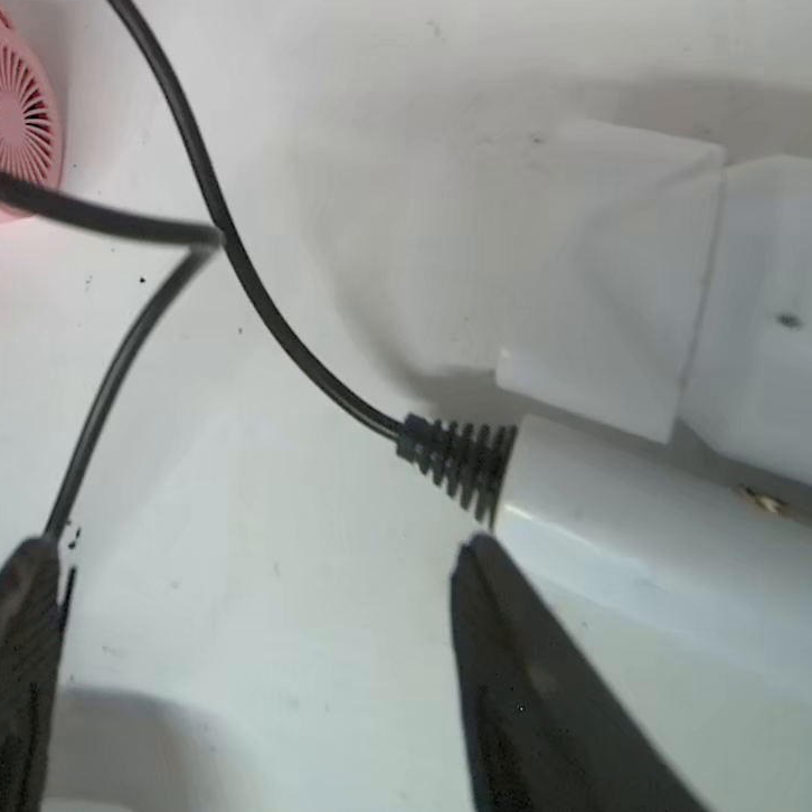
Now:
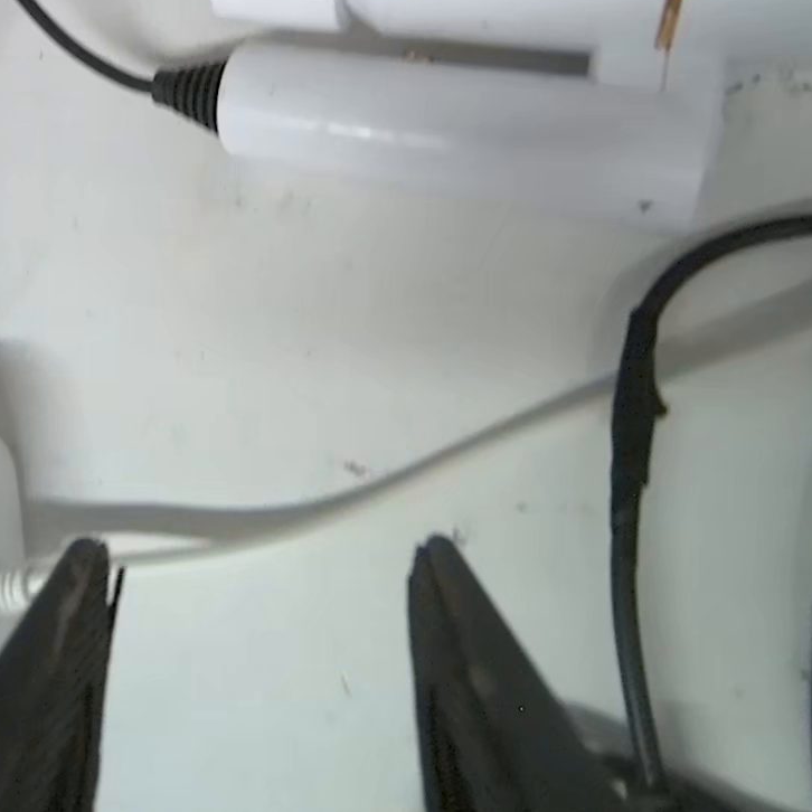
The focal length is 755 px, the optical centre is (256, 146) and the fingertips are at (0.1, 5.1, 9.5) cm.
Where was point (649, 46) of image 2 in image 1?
out of view
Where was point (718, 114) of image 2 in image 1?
out of view
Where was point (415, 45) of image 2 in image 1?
[759, 478]
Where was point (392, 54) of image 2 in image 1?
[730, 485]
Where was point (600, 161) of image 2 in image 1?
out of view
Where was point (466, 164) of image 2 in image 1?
out of view
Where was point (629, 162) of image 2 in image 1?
out of view
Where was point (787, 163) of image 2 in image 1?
out of view
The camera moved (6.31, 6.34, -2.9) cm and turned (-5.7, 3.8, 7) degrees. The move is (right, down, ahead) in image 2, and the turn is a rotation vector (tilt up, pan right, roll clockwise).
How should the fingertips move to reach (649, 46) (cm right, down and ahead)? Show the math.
In image 1: out of view, so can't triangulate
Depth by eye ≈ 17.7 cm
Right of the camera = (x − centre x) × depth / focal length = (649 − 256) × 17.7 / 755 = 9.2 cm
Down from the camera = (y − centre y) × depth / focal length = (46 − 146) × 17.7 / 755 = -2.3 cm
Offset = (right, down, depth) − fingertips = (9.2, -2.3, 17.7) − (0.1, 5.1, 9.5) = (9.1, -7.4, 8.2) cm
Would the fingertips close on that exact spot? no
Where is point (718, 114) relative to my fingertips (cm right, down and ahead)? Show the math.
In image 1: out of view, so can't triangulate
Depth by eye ≈ 17.4 cm
Right of the camera = (x − centre x) × depth / focal length = (718 − 256) × 17.4 / 755 = 10.6 cm
Down from the camera = (y − centre y) × depth / focal length = (114 − 146) × 17.4 / 755 = -0.7 cm
Offset = (right, down, depth) − fingertips = (10.6, -0.7, 17.4) − (0.1, 5.1, 9.5) = (10.5, -5.8, 7.9) cm
Would the fingertips close on that exact spot? no
